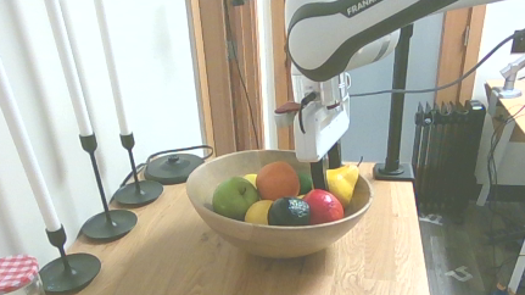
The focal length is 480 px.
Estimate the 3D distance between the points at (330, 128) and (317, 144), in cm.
7.3
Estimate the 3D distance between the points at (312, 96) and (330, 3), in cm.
17.3
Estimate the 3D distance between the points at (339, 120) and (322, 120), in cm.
8.5
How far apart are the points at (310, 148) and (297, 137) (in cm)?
2.5
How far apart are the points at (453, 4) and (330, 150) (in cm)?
37.2
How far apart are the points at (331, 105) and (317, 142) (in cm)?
8.1
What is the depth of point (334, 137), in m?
0.801
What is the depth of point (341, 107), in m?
0.845
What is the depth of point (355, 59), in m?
0.622
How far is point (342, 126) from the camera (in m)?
0.845
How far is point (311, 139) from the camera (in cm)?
71.8
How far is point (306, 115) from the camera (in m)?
0.716
